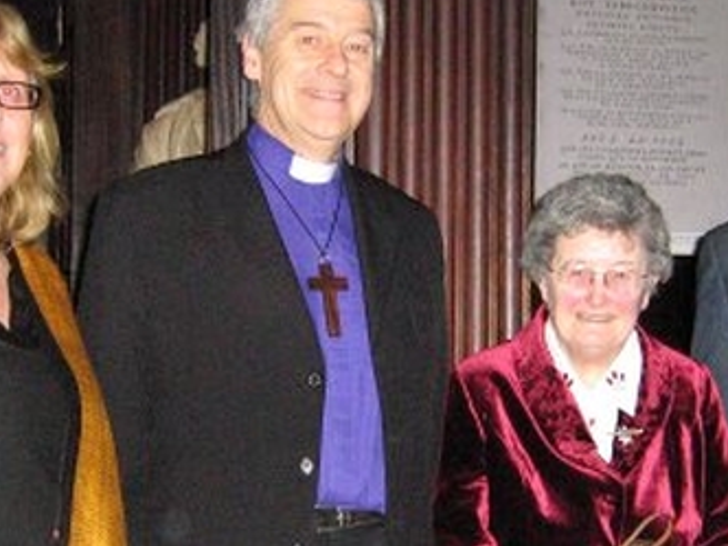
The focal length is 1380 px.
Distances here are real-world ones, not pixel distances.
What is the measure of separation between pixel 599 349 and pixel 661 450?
195 mm

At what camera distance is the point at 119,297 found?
200cm

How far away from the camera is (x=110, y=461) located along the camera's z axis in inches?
75.2

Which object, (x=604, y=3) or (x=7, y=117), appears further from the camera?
(x=604, y=3)

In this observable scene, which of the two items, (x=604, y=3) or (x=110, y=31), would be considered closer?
(x=604, y=3)

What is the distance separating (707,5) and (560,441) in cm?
158

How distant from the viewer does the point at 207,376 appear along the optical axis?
1994 millimetres

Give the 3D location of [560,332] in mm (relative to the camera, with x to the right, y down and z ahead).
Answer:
(328, 99, 2295)

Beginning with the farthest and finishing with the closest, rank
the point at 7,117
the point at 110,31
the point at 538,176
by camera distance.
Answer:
the point at 110,31 → the point at 538,176 → the point at 7,117

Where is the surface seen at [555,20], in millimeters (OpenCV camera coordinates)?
(455, -596, 3287)

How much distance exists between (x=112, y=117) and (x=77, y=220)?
48 cm

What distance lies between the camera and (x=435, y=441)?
7.16 feet

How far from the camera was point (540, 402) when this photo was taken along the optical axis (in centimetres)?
226

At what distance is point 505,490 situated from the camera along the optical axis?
225 cm

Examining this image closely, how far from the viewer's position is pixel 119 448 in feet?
6.47

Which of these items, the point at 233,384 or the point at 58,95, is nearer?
the point at 233,384

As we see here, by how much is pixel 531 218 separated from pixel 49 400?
1072mm

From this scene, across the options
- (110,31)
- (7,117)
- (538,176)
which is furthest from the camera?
(110,31)

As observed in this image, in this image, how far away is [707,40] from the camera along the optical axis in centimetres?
339

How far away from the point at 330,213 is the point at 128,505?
0.55 m

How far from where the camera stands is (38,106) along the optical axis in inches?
79.4

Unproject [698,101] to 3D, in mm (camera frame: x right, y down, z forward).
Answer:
(819, -419, 3380)

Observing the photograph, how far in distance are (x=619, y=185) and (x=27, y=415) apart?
1.05 meters
